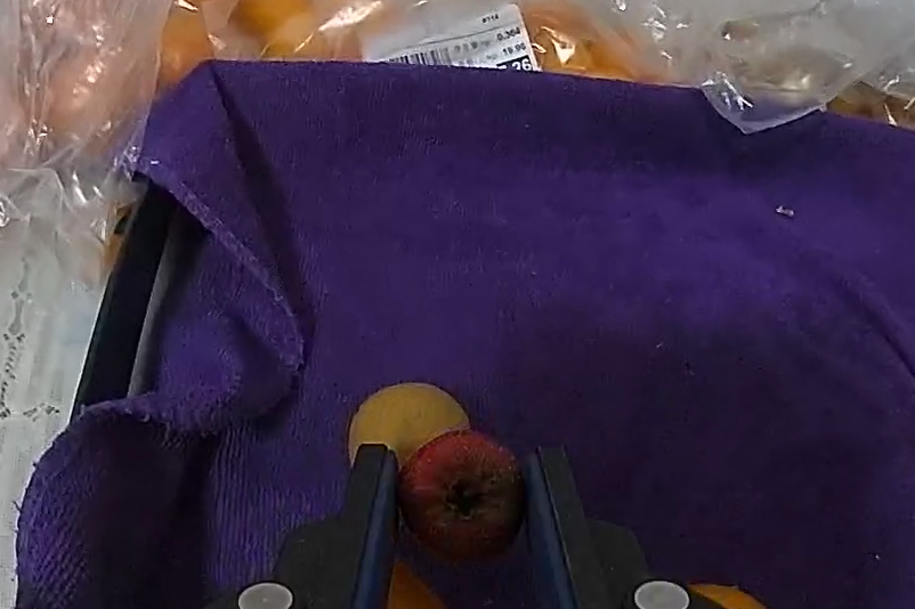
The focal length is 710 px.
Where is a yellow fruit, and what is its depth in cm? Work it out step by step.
Location: (409, 416)
Edge pixels: (348, 452), (447, 393)
Apparent size = sqrt((447 - 348)^2 + (452 - 393)^2) = 115 px
True size: about 2.4 cm
Distance = focal length * true size / apparent size = 710 * 2.4 / 115 = 14.8 cm
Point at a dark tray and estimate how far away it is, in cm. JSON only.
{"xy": [123, 297], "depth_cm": 14.4}
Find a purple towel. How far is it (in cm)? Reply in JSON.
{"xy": [585, 274], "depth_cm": 20.4}
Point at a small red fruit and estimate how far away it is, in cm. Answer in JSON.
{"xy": [462, 498], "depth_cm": 11.2}
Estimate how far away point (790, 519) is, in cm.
15.5
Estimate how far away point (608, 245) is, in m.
0.213
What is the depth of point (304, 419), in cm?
15.9
